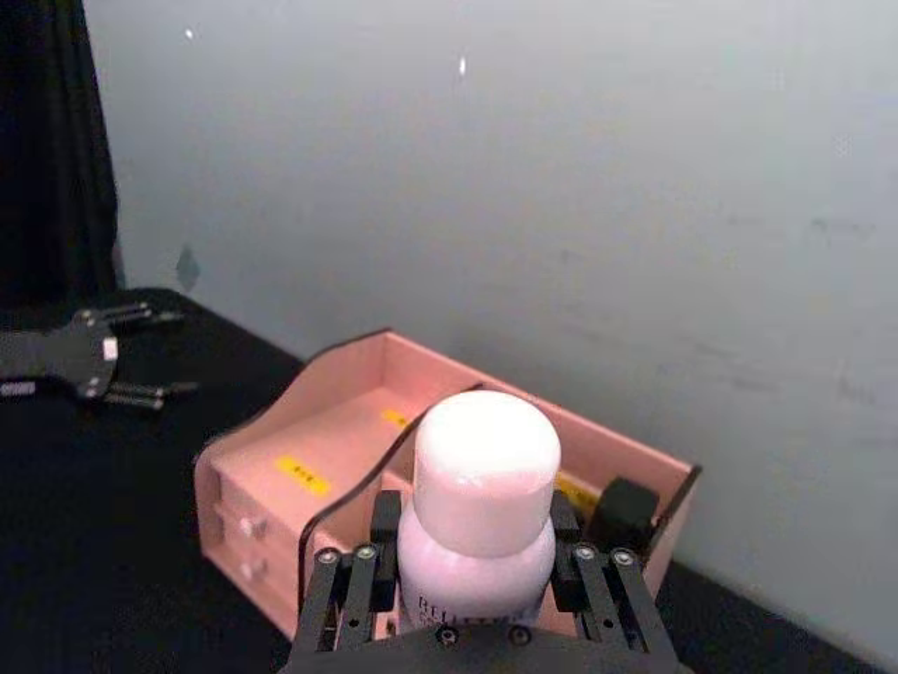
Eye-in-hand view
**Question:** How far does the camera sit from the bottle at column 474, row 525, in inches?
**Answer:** 5 inches

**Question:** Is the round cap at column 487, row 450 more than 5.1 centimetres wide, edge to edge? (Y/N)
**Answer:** N

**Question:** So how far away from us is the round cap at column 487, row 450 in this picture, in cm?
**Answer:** 12 centimetres

